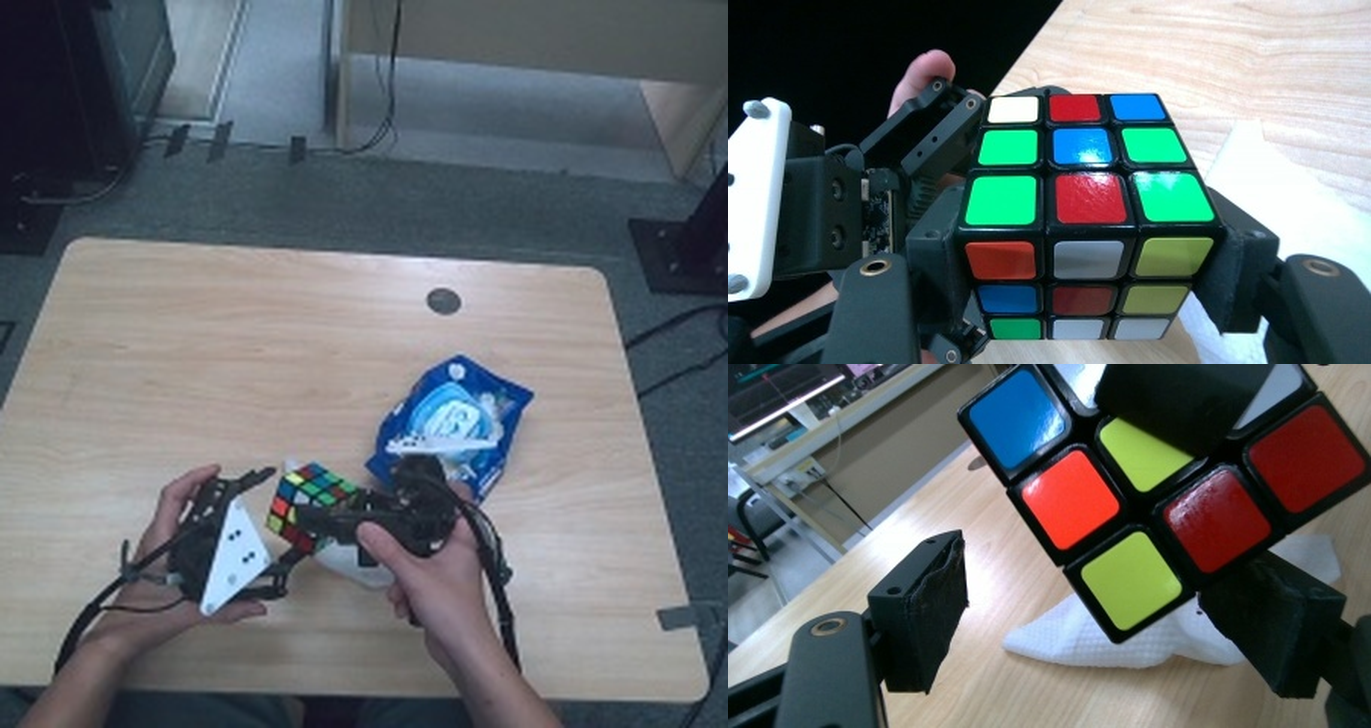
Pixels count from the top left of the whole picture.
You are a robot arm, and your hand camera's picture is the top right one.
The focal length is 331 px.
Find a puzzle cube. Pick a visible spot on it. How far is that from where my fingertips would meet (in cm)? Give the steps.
Where the fingertips would meet: pixel (1074, 201), depth ~ 11.2 cm
Puzzle cube: pixel (1085, 204), depth ~ 7.2 cm
Ahead = object depth - fingertip depth = 7.2 - 11.2 = -4.0 cm
Right of the fingertips ~ -0.1 cm
Down from the fingertips ~ -0.1 cm
Straight-line distance = sqrt(ahead**2 + right**2 + down**2) = sqrt((-4.0)**2 + (-0.1)**2 + (-0.1)**2) = 4.0 cm
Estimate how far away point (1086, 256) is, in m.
0.073
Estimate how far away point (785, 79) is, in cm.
78.2
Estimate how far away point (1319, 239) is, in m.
0.155
